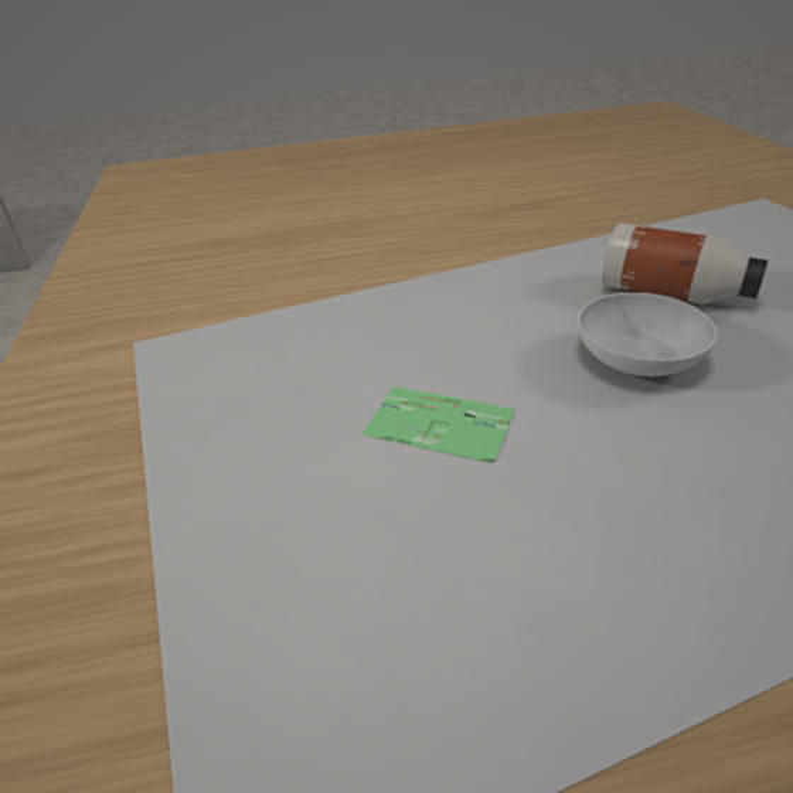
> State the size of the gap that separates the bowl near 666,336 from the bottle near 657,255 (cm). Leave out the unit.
3.7
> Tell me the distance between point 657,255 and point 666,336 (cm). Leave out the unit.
7.3
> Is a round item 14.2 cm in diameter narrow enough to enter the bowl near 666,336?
No
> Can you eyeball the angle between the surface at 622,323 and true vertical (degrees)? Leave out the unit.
49
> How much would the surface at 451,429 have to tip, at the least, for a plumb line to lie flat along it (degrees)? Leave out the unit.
90
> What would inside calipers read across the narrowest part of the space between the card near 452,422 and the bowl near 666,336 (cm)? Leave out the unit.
6.9
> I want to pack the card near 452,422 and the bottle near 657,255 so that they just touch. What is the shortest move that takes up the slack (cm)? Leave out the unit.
17.4
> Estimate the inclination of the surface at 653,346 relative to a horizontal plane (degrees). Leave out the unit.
1
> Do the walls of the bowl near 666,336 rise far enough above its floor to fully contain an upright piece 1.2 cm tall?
Yes
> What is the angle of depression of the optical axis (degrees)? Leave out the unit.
37
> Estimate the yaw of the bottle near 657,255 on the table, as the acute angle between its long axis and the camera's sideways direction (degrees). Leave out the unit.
29
